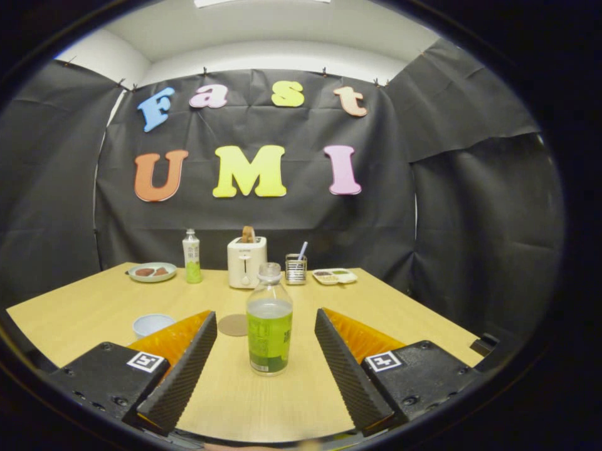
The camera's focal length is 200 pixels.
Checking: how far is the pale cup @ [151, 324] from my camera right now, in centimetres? It's roughly 20.9 centimetres from the lens.
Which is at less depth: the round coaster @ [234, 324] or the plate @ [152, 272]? the round coaster
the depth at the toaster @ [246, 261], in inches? About 23.1 inches.
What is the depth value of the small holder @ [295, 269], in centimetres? About 66.9 centimetres.
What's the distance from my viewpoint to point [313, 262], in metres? That's 0.925 metres.
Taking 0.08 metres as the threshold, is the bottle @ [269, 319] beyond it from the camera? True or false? True.
